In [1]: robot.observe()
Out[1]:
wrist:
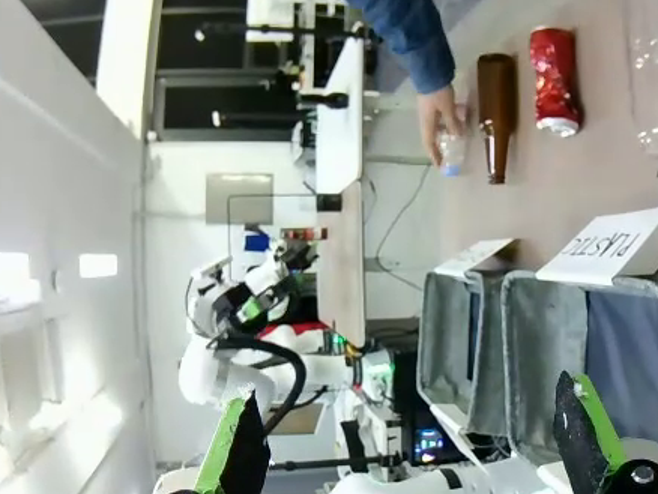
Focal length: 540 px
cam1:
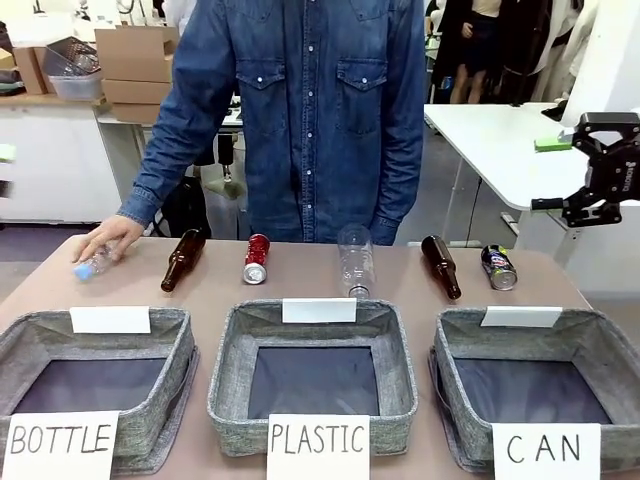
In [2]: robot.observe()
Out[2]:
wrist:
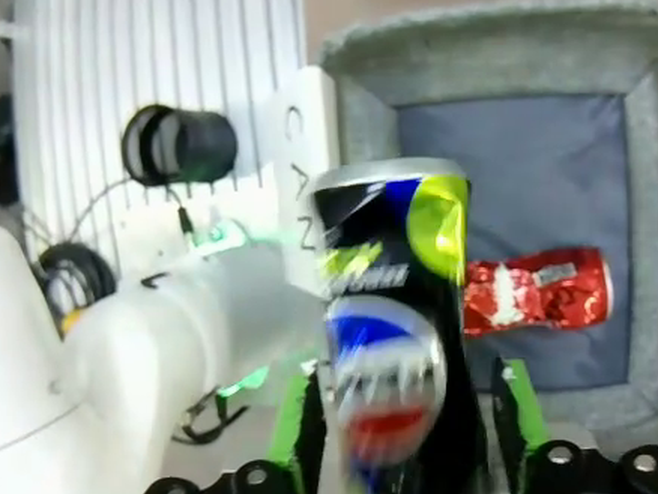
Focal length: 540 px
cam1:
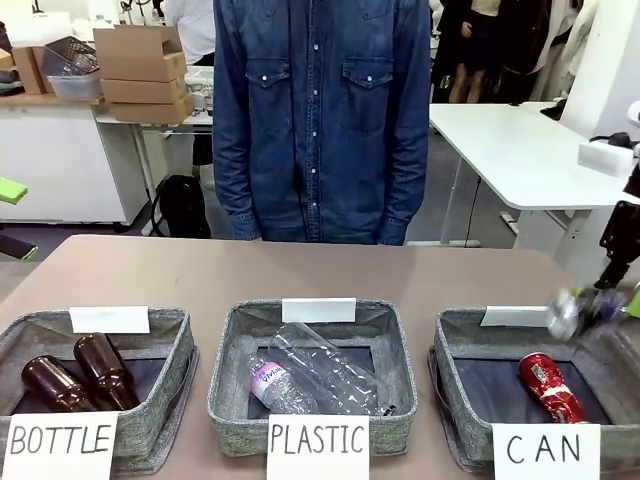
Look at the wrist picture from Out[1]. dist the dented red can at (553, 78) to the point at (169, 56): 6.24 m
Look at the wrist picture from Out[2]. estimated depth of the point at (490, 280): 0.34 m
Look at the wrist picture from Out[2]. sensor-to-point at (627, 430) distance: 0.33 m
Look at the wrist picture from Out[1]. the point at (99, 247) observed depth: 4.40 m
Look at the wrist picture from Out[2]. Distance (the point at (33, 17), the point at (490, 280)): 0.70 m
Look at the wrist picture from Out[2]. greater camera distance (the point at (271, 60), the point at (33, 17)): the point at (33, 17)
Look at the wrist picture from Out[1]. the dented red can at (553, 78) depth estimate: 0.59 m
